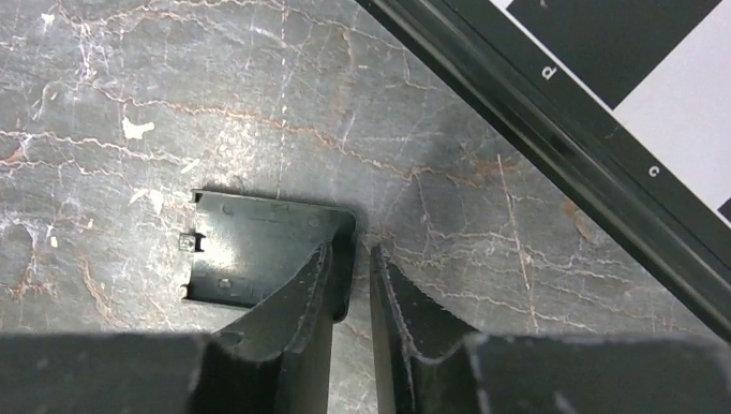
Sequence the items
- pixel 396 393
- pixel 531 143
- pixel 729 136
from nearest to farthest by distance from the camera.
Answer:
1. pixel 396 393
2. pixel 729 136
3. pixel 531 143

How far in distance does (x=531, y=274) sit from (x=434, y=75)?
0.073m

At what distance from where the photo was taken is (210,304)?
16.2cm

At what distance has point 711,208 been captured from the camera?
4.46 inches

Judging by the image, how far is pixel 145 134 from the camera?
0.155 meters

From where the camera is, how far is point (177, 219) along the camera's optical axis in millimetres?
159

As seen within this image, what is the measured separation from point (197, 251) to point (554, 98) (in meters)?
0.122

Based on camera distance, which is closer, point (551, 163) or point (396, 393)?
point (396, 393)

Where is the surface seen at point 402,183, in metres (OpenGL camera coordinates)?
(0.012, 0.008, -0.154)

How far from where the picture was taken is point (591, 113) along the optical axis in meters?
0.111

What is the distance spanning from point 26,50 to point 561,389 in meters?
0.188

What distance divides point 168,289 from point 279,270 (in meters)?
0.041

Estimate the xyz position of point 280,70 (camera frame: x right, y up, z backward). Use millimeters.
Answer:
(-28, 45, -150)

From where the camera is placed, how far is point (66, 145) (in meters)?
0.157

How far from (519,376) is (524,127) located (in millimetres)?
119

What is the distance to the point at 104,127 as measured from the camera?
0.510ft

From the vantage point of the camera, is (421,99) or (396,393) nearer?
(396,393)

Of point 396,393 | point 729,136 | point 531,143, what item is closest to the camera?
point 396,393

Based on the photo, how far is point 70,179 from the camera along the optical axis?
159 millimetres

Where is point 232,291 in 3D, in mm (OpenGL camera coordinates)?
(-47, -30, -162)

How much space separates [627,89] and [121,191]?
15.7 centimetres

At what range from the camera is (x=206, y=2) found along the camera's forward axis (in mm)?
147

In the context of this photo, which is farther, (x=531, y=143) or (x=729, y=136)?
(x=531, y=143)
